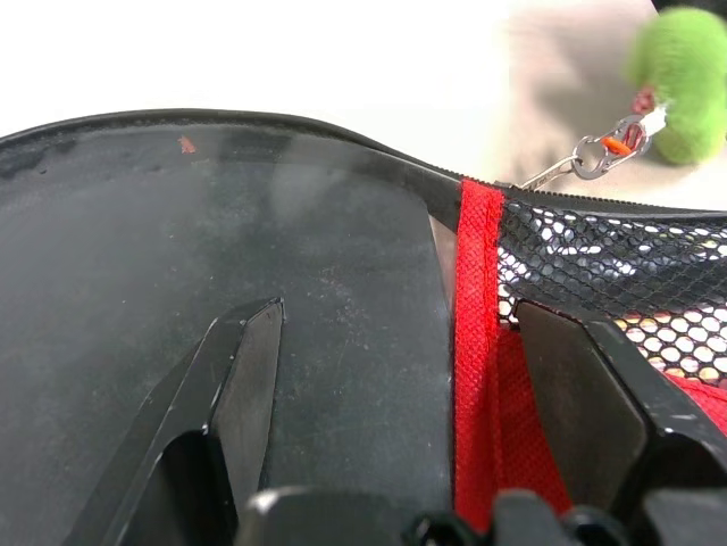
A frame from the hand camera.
Checking: how far is pixel (x=618, y=284) from my camera right now (cm)? That's 11.2cm.
Who is nearer to the camera, pixel (x=209, y=332) or pixel (x=461, y=276)? Pixel (x=209, y=332) is closer to the camera.
For this image, determine the depth of pixel (x=361, y=466). In cm, please. Around 9.3cm.
Tell me if pixel (x=665, y=316) is nearer to the camera than 7cm. (yes/no) No
How far into the scene is pixel (x=194, y=307), counting from the camera (cm)? Maybe 11.1cm.
I need the actual distance from pixel (x=461, y=276) to pixel (x=665, y=316), not the on-screen one. In cm, please. It's about 5.0cm.
What's the 3D distance pixel (x=618, y=284) to pixel (x=194, y=307) (cm)? Around 10.6cm.
